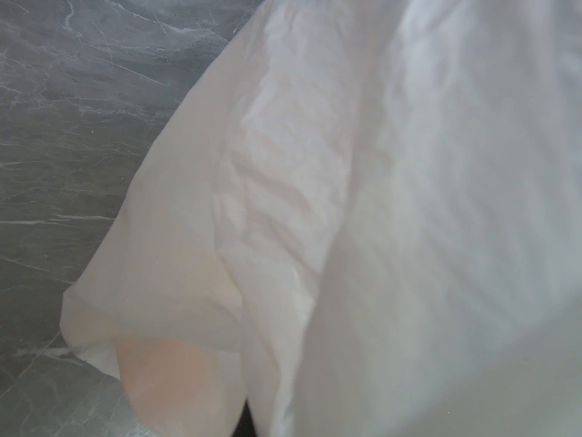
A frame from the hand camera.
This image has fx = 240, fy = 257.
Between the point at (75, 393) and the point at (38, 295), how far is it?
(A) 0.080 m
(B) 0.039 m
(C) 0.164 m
A
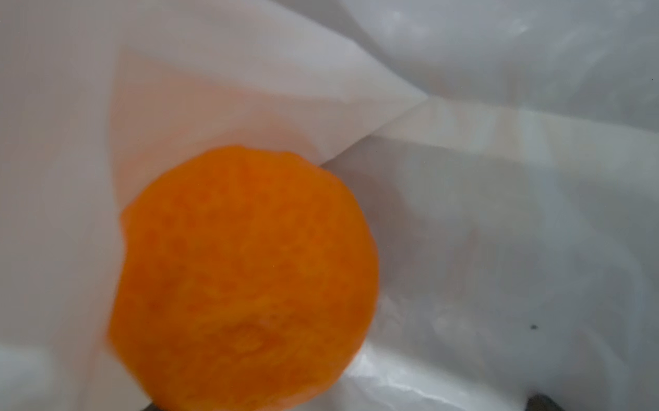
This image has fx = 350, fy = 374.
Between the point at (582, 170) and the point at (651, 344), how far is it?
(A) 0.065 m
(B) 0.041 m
B
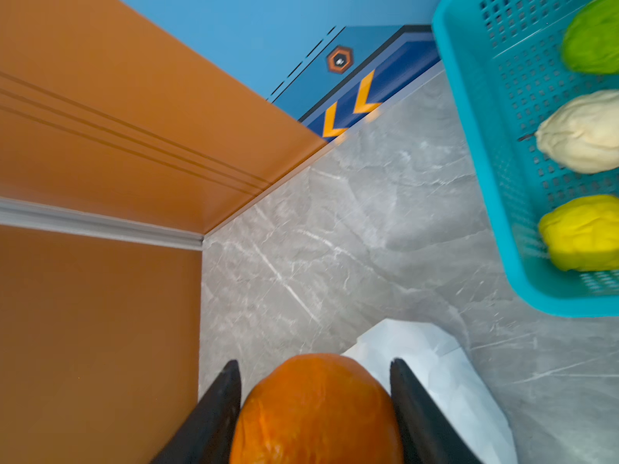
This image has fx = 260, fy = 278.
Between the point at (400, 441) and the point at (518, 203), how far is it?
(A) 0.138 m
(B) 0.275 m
B
